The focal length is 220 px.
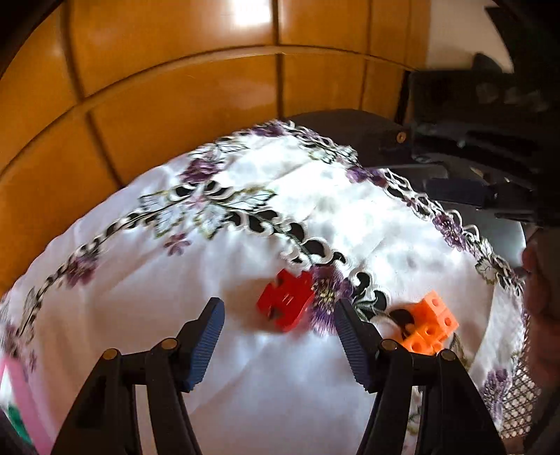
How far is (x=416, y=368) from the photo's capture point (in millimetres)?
61

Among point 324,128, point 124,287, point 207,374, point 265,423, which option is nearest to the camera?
point 265,423

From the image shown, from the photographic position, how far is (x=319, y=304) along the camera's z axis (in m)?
0.160

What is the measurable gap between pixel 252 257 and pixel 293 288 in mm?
52

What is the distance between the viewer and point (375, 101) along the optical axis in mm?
639

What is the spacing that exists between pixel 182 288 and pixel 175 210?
0.337ft

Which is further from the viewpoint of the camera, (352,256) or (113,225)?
(113,225)

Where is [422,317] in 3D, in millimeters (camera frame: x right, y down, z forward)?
(112, 57, 133)

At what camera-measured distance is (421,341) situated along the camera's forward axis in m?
0.113

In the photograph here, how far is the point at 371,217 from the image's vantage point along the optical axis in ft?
0.707

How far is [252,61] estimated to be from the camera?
1.005 feet

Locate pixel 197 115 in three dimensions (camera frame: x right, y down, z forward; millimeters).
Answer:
(-149, -236, 323)

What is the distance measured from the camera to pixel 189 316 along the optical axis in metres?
0.154

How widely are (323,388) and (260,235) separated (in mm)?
143

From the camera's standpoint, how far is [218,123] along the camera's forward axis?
1.194 feet

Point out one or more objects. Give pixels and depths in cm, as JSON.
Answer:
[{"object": "red interlocking block", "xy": [285, 303], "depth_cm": 14.8}]

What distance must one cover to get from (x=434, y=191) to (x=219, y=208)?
0.208 m

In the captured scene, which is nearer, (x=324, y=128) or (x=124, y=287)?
(x=124, y=287)
